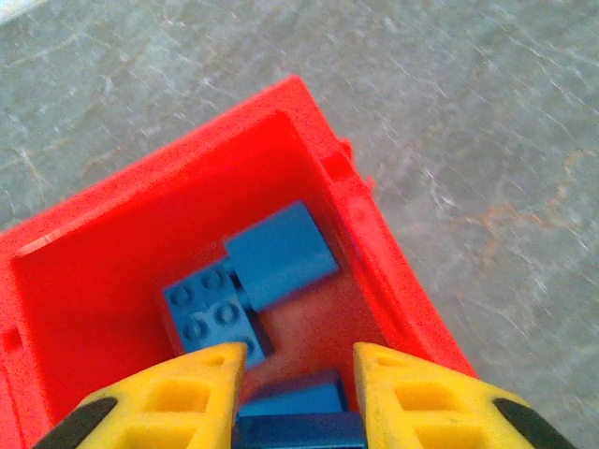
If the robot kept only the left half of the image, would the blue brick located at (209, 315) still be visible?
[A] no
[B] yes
[B]
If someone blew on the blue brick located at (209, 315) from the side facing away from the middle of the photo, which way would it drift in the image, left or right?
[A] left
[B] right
[B]
